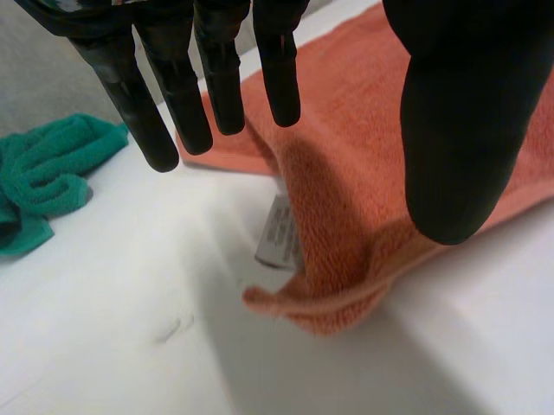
**What depth would a depth sensor at the camera report for pixel (93, 332)?**
0.213 metres

**What's the camera's distance to pixel (291, 386)?**
0.138 metres

**Say which is nearer to the lens: pixel (490, 383) or pixel (255, 368).**
pixel (490, 383)

**Please tell me whether pixel (418, 401) or pixel (157, 103) is farther from the camera.**
pixel (157, 103)

**Where along the depth axis is pixel (389, 356), counting from the camera?**
0.133 metres

**How far is pixel (157, 103) to pixel (291, 386)?**
0.640 metres

